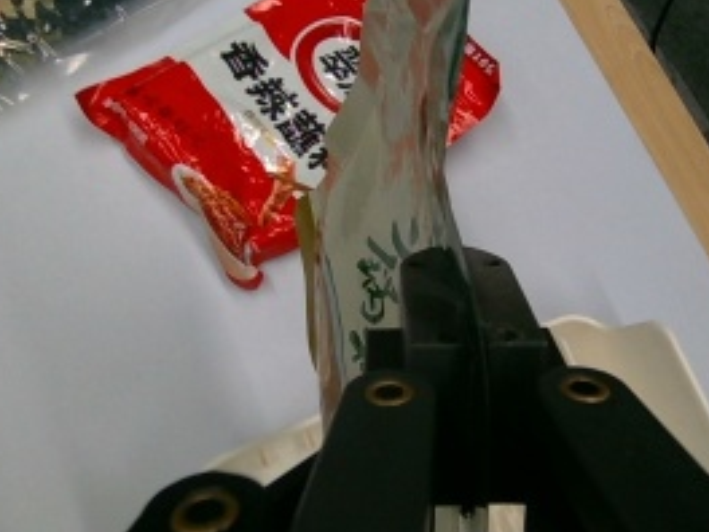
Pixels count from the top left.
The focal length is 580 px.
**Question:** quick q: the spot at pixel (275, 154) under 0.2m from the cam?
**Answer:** Nope.

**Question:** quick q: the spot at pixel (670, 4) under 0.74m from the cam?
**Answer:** Nope.

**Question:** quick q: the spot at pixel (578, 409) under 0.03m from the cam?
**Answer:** Nope.

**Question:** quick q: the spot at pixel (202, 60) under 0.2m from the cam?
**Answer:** Nope.

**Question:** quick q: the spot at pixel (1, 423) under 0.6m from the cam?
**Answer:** Yep.

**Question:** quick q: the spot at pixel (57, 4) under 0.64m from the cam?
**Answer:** Yep.

